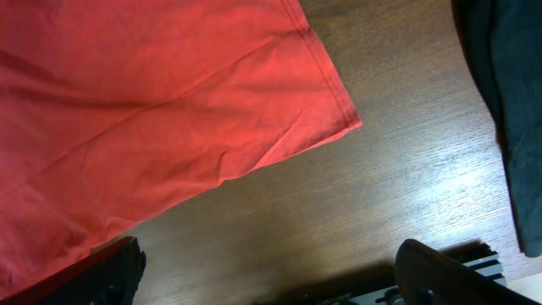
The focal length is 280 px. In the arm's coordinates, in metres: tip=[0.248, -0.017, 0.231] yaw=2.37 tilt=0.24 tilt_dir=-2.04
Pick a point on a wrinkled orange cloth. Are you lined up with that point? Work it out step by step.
Wrinkled orange cloth: pixel (166, 93)
Spot straight below the gripper: (284, 142)
Offset right in the picture ≈ -0.141 m
Offset up in the picture ≈ 0.056 m
Picture right, in the arm's axes = (cos(yaw), sin(yaw)) = (cos(2.37), sin(2.37)) = (-0.717, 0.697)
Picture up, in the arm's axes = (-sin(yaw), cos(yaw)) = (-0.697, -0.717)
Move = offset right · picture right + offset up · picture up = -0.141 · (-0.717, 0.697) + 0.056 · (-0.697, -0.717) = (0.062, -0.138) m
New position = tip + move = (0.248, -0.017) + (0.062, -0.138) = (0.310, -0.155) m
Distance to move = √(0.062² + (-0.138)²) = 0.151 m
Lined up (within 0.02 m)? 0.151 ≥ 0.02, so no
